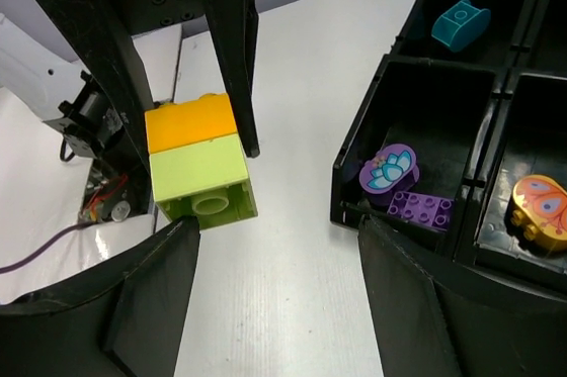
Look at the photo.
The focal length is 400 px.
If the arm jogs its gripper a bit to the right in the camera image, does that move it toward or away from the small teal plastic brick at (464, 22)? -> toward
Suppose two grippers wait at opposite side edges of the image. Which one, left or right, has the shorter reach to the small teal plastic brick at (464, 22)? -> right
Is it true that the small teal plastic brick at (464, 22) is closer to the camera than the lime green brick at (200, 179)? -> no
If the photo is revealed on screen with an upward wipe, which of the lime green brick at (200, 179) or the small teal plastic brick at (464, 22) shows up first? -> the lime green brick
